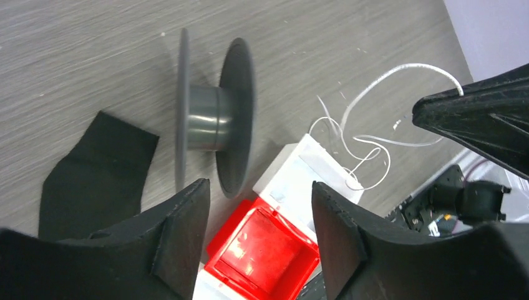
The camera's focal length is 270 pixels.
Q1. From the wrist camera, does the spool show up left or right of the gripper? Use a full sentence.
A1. The lateral correction needed for the spool is to the left.

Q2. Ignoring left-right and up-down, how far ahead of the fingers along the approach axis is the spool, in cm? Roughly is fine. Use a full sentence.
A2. Moving straight along its axis, the tool tip reaches the level of the spool after 15 centimetres.

